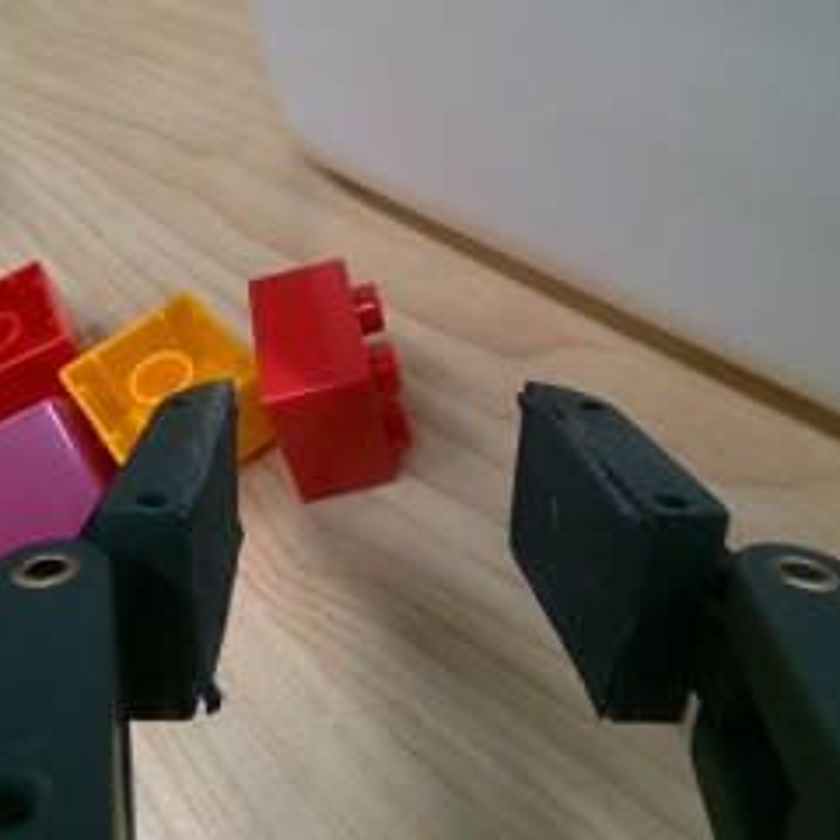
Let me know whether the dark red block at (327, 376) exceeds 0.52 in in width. Yes
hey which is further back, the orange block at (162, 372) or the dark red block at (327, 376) The orange block
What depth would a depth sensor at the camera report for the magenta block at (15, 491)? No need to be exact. Approximately 5 in
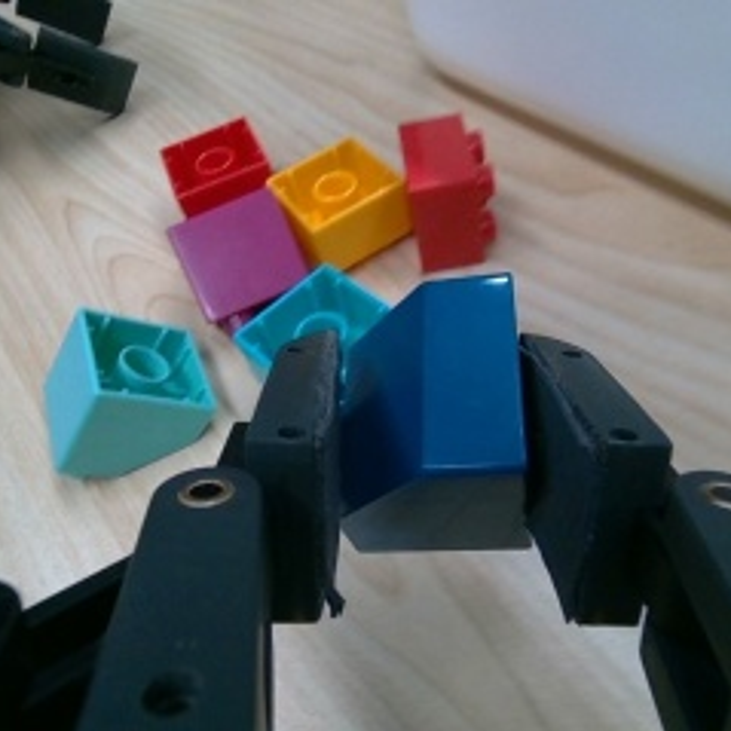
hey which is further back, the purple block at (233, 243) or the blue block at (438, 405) The purple block
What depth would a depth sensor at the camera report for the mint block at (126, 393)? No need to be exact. Approximately 6 in
